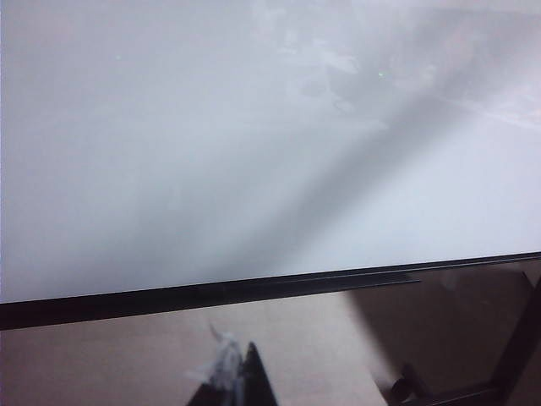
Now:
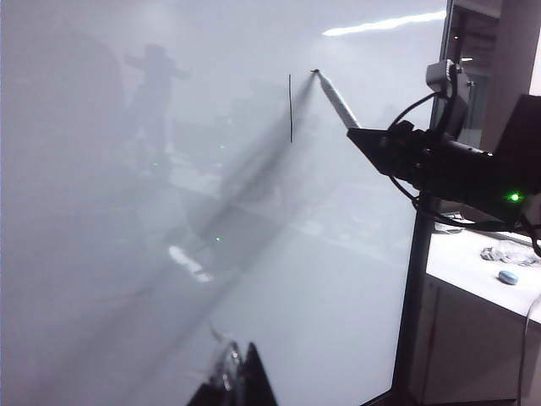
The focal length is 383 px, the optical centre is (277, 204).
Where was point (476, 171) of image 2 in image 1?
moved
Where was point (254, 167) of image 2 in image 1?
out of view
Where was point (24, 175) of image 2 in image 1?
out of view
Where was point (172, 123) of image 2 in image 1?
out of view
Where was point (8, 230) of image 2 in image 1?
out of view
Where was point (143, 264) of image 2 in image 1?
out of view
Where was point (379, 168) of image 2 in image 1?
out of view
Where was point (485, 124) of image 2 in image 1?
out of view
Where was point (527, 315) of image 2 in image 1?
out of view
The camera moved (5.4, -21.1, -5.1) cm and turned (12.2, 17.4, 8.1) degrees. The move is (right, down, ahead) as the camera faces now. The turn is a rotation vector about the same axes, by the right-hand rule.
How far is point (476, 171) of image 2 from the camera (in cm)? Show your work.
Same point in image 1: it moved, so can't triangulate
Estimated depth ~ 35.8 cm
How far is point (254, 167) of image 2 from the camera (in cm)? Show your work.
Same point in image 1: out of view, so can't triangulate
Estimated depth ~ 48.0 cm
